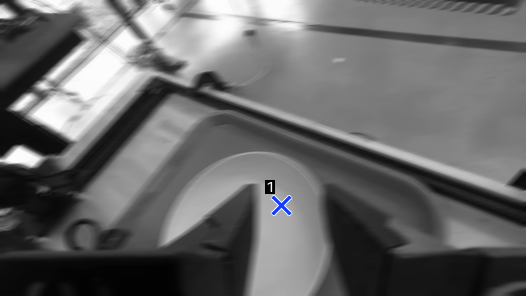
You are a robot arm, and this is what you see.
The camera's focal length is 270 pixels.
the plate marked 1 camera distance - 0.40 m
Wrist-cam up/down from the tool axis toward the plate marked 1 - down
